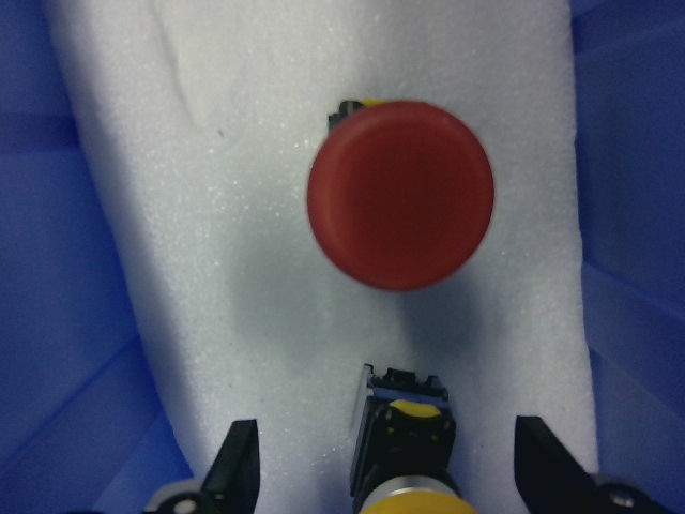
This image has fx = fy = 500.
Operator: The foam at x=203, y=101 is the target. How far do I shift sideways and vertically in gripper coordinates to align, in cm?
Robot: 5.9 left, 10.9 up
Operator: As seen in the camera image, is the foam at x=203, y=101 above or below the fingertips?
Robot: above
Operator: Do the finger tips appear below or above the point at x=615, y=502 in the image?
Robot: above
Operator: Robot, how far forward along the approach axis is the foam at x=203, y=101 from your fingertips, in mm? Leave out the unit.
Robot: 15
